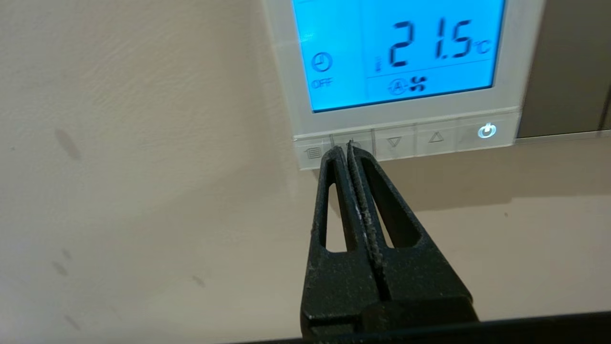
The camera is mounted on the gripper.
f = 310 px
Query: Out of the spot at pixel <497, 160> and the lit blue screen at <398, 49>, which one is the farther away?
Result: It's the spot at pixel <497, 160>.
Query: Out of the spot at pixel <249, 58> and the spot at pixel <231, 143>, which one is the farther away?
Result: It's the spot at pixel <231, 143>.
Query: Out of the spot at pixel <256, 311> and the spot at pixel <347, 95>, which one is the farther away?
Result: It's the spot at pixel <256, 311>.
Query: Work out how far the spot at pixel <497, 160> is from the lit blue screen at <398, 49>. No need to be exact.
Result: 7 centimeters or so.
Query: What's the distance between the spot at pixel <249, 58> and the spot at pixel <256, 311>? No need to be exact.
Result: About 16 centimeters, straight-line.
